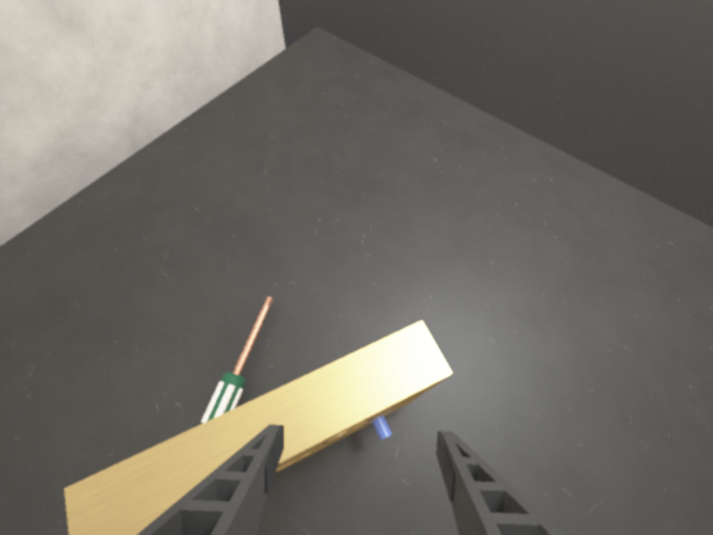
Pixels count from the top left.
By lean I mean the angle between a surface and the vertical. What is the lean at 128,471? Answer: 90 degrees
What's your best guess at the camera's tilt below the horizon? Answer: 63 degrees
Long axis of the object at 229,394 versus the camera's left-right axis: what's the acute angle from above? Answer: 73 degrees
